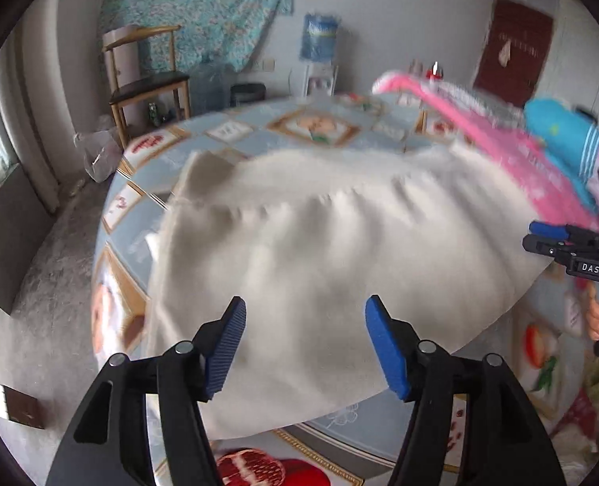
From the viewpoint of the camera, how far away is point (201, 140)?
0.331m

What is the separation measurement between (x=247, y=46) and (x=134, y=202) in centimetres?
166.9

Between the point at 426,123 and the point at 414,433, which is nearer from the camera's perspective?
the point at 414,433

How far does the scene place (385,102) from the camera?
515 mm

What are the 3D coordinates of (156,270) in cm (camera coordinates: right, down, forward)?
(-10.7, 2.1, 15.9)

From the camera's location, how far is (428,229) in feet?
0.630

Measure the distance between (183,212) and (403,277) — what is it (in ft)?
0.620

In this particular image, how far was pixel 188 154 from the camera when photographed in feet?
1.000

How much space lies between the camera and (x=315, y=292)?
0.164 m

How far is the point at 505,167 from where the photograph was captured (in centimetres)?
36.8

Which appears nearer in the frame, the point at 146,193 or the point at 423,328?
the point at 423,328

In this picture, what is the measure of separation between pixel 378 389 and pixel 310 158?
0.221m

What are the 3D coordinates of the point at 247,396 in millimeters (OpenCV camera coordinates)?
(-30, 87, 117)

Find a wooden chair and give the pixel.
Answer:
(146, 76)

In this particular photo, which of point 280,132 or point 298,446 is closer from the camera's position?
point 298,446

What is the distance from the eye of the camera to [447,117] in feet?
1.605

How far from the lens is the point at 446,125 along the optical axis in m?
0.427

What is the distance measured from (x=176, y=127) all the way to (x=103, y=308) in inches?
13.14

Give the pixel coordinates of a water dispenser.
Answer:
(321,57)

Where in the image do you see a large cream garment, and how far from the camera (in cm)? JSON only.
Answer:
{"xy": [325, 266], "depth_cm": 17.9}
